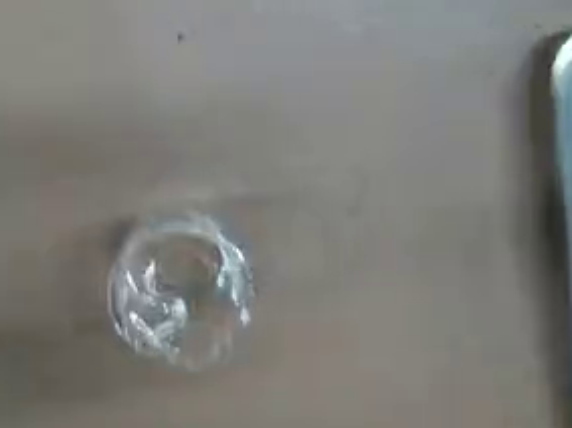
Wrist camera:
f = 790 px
The spot at pixel (184,112) is at a depth of 32 cm.
As the crow flies, the spot at pixel (554,61) to the spot at pixel (184,112) is 14 cm.
From where the picture was taken, the spot at pixel (512,251) is about 34 cm away.
From where the picture was taken, the spot at pixel (37,380) is about 33 cm away.
Along the camera's viewing axis, the spot at pixel (421,307) is 35 cm out.
The spot at pixel (554,61) lies at roughly 31 cm from the camera.
